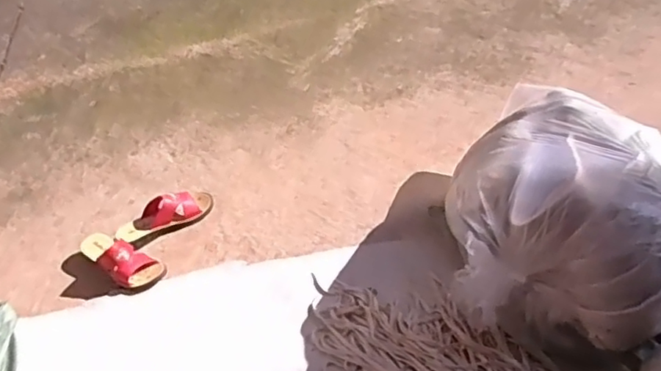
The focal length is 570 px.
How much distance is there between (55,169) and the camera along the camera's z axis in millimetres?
1600

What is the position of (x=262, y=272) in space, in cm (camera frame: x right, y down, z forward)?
(-14.8, 19.0, 125.1)

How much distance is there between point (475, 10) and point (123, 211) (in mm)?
1374

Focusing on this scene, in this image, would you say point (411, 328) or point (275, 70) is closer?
point (411, 328)

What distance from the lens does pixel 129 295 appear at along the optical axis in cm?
121.8

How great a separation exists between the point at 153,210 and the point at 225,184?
0.675 feet

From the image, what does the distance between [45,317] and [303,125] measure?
2.666 feet

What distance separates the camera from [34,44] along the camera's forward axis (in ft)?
7.307

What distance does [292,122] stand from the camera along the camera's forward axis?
1.652 metres

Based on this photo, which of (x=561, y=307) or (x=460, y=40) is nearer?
(x=561, y=307)

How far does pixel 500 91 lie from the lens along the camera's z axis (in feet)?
5.406

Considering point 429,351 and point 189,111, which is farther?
point 189,111

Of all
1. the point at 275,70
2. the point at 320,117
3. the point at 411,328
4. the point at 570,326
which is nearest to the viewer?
the point at 570,326

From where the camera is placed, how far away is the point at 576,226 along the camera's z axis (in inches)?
36.16

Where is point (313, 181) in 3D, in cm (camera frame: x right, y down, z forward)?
(-4.3, -1.0, 144.4)

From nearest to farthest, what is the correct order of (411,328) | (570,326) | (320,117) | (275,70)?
(570,326), (411,328), (320,117), (275,70)

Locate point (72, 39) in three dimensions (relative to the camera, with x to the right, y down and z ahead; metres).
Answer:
(-1.001, -0.568, 2.223)

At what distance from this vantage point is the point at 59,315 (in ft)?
3.951

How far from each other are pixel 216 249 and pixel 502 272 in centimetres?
64.3

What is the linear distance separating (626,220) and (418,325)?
40.9 cm

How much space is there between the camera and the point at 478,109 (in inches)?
63.01

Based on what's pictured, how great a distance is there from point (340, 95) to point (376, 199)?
0.468m

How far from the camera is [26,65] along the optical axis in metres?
2.104
